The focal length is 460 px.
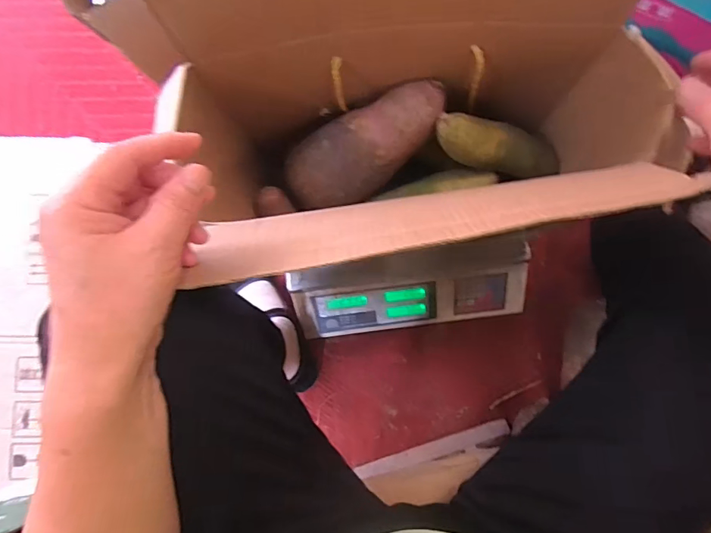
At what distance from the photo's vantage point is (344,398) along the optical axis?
0.707m

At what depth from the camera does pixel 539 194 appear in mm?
310

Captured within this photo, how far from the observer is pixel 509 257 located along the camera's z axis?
2.032 feet

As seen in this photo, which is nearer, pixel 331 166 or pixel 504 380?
pixel 331 166

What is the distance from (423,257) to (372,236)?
1.074 feet

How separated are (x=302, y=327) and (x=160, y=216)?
1.499ft

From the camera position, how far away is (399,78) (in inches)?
17.62

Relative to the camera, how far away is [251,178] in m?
0.515

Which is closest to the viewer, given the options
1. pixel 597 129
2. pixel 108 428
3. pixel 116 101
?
pixel 108 428

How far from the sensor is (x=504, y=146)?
1.521 ft

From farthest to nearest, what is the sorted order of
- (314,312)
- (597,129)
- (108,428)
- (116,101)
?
(116,101) → (314,312) → (597,129) → (108,428)

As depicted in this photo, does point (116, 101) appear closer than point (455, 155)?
No

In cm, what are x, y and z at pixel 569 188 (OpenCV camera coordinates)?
(15.3, -5.6, 31.3)

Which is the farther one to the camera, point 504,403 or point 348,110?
point 504,403

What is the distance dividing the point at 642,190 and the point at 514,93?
0.741 ft

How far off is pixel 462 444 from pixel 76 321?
58.0 cm

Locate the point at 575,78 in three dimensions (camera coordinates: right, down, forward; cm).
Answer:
(21.3, -18.2, 42.6)

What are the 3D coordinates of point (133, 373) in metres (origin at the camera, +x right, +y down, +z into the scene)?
(-0.112, 0.056, 0.248)

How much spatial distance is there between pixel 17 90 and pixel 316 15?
684mm

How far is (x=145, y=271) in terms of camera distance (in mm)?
237

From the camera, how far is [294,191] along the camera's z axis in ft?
1.621

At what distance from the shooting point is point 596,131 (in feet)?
1.350
